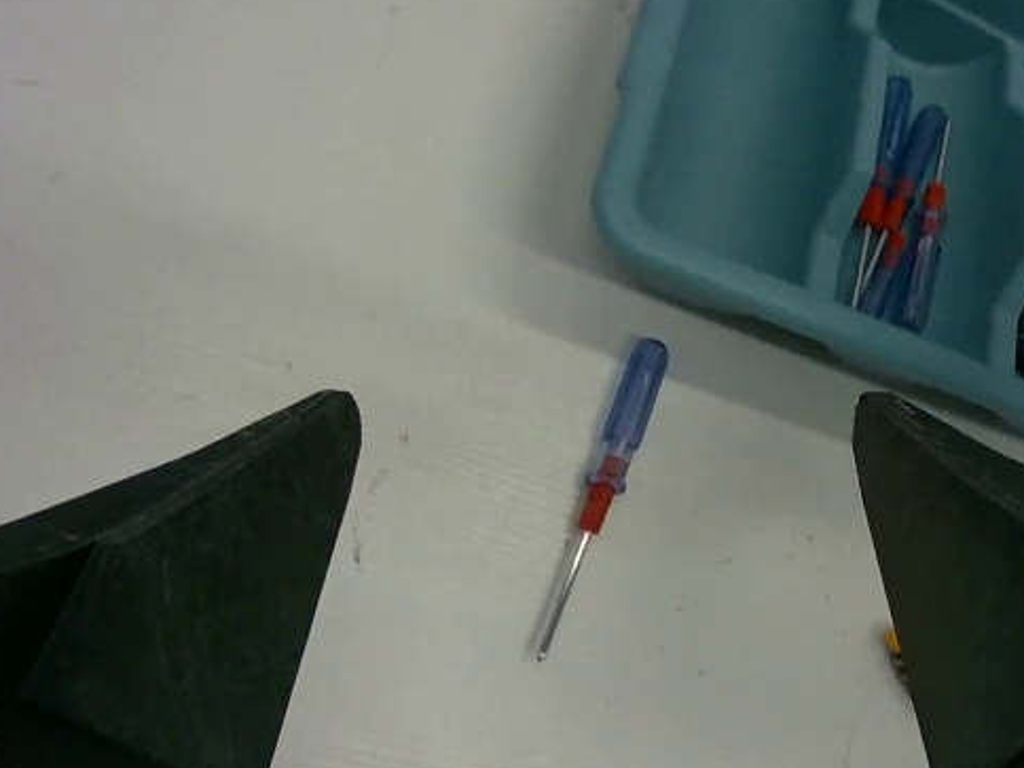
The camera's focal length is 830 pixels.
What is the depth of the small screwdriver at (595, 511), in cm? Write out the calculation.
True span ≈ 16.0 cm
Edges: (545, 656), (655, 339)
Span in the image = √((655 - 545)² + (656 - 339)²) = 336 px
Distance = focal length × true span / span in the image = 830 × 16.0 / 336 = 39.5 cm
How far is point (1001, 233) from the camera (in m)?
0.482
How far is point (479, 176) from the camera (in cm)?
43.3
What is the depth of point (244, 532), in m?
0.107
